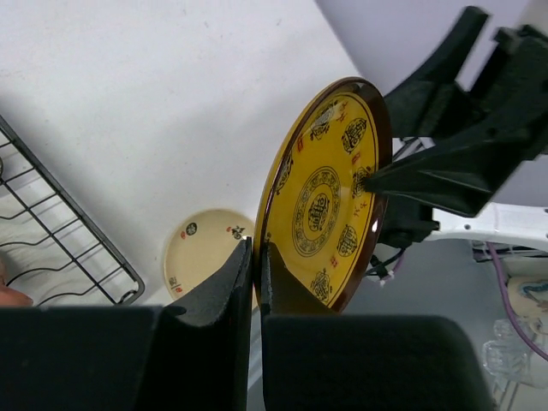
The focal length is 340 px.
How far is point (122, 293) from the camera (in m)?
0.397
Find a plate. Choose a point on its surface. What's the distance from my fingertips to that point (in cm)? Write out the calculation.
Where the fingertips would meet: pixel (259, 247), depth ~ 14.9 cm
Plate: pixel (204, 241), depth ~ 45.8 cm
Forward = object depth - fingertip depth = 45.8 - 14.9 = 30.9 cm
Right of the fingertips ~ -8.8 cm
Down from the fingertips ~ 2.9 cm
Distance = sqrt(forward**2 + right**2 + down**2) = sqrt(30.9**2 + (-8.8)**2 + 2.9**2) = 32.3 cm
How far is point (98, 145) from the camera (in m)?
0.421
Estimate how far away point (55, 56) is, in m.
0.419
